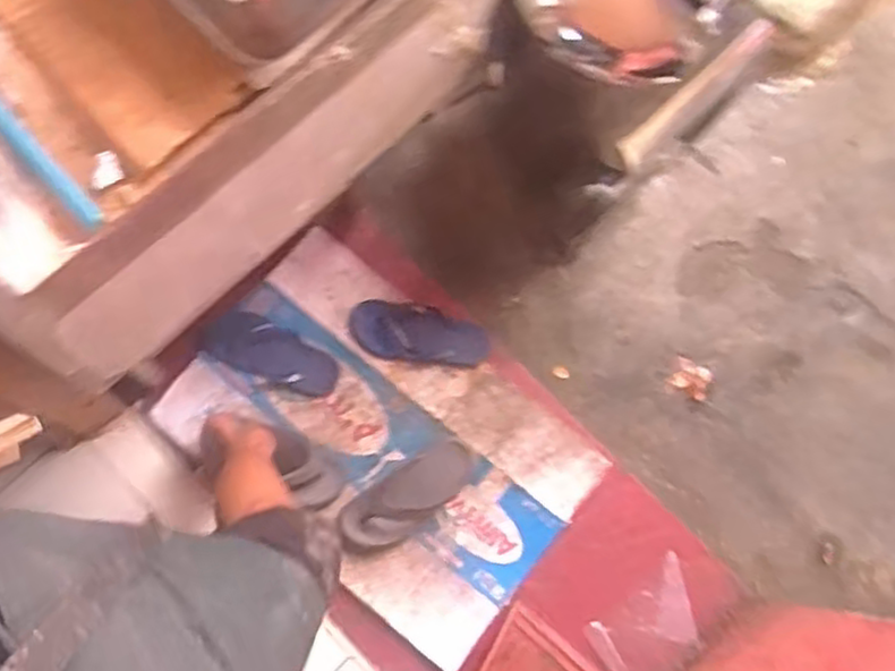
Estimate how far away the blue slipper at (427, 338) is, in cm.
146.6
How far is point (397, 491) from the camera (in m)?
1.364
